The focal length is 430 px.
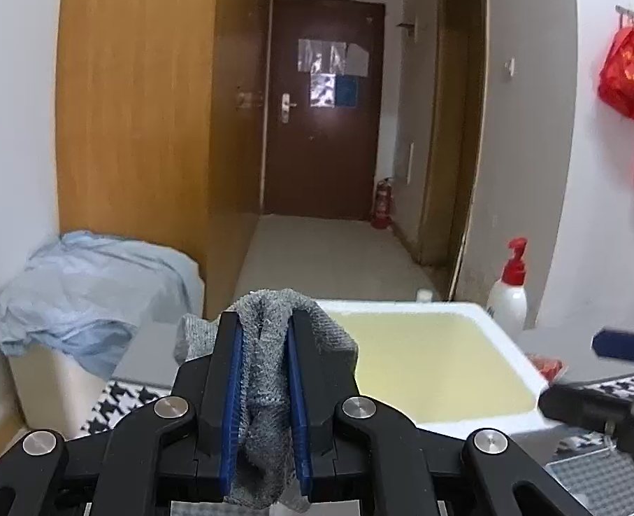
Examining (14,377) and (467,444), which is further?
(14,377)

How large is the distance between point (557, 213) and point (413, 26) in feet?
7.851

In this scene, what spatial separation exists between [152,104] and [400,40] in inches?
117.38

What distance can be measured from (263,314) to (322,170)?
3876 mm

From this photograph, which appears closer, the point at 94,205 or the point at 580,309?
the point at 94,205

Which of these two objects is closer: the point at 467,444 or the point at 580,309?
the point at 467,444

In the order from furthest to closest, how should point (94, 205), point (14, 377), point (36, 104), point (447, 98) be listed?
point (447, 98), point (94, 205), point (36, 104), point (14, 377)

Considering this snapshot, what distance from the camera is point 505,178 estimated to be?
1824 millimetres

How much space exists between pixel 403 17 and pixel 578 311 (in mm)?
3042

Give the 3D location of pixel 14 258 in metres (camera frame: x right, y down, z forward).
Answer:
(-0.949, 0.026, 1.119)

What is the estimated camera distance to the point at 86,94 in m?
1.256

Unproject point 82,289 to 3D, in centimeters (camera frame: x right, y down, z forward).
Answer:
(-67.9, 10.6, 112.3)

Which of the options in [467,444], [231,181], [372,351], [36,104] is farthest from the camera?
[231,181]

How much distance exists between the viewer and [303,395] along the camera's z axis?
87mm

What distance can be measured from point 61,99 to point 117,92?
8.89 inches

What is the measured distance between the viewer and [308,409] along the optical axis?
0.082 meters

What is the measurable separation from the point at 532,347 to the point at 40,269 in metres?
1.335

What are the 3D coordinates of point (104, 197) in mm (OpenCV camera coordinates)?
(-756, -208, 1392)

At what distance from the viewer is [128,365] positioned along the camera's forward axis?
49.3 cm

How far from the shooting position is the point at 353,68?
3.597 metres

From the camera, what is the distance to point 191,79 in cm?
126.8

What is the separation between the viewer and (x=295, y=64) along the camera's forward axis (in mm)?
3562

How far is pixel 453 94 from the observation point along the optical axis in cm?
263.4
